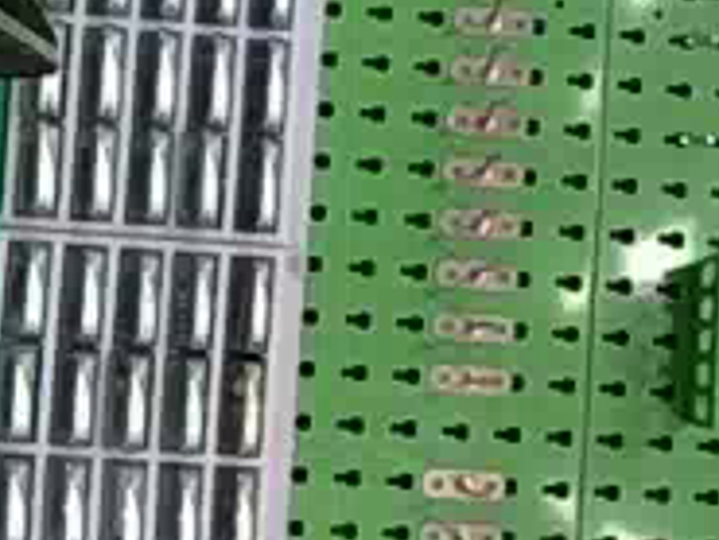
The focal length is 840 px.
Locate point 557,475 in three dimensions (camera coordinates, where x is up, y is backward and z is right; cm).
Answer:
(-19.7, -77.7, 19.0)

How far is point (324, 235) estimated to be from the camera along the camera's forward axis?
2.678 feet

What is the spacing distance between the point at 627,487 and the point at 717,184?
31.0 centimetres

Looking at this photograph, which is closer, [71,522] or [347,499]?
[71,522]

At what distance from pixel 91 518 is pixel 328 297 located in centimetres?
29.0

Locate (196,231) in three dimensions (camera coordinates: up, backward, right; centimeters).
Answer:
(2.8, -66.0, -12.2)

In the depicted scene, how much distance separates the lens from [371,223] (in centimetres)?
83.3

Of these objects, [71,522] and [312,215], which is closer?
[71,522]

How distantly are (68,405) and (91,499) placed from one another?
0.238ft

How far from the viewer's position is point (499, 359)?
794mm

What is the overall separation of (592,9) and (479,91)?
14.0 centimetres

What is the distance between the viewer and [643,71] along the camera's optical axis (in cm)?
82.2

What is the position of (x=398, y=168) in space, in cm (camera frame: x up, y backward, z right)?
(9.6, -82.0, 4.0)

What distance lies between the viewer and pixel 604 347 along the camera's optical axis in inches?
31.14

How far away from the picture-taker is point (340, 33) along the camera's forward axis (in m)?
0.839

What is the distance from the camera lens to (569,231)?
2.698ft

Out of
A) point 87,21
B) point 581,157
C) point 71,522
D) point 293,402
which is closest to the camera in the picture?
point 71,522

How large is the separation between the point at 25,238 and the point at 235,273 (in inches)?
6.27

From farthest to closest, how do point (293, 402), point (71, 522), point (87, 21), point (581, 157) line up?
point (581, 157) → point (293, 402) → point (87, 21) → point (71, 522)

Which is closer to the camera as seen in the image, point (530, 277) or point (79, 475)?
point (79, 475)

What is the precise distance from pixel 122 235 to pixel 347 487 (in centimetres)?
31.2

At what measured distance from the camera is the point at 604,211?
2.648 ft

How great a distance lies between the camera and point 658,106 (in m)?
0.817
